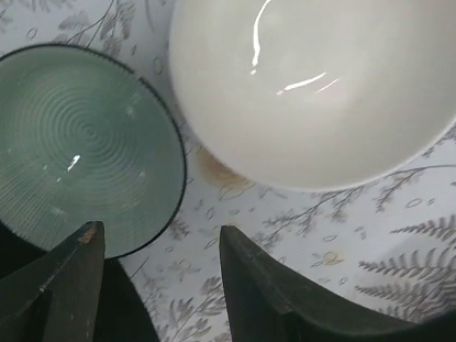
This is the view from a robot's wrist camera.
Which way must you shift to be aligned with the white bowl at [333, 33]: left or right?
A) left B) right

B

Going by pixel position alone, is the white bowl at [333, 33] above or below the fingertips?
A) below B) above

B

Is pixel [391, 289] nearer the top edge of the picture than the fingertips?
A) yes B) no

B

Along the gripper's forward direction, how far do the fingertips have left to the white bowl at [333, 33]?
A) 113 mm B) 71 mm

A

